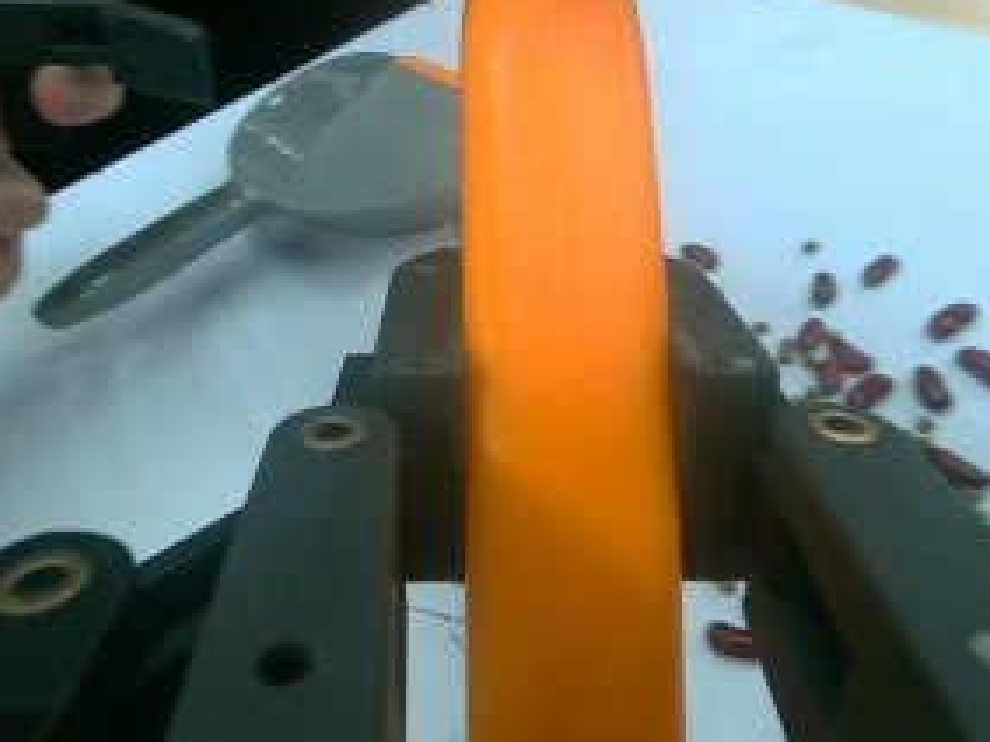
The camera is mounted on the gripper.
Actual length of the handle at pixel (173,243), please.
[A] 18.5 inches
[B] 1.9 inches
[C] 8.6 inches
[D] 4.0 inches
[D]
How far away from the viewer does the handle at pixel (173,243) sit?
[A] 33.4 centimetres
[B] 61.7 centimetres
[A]
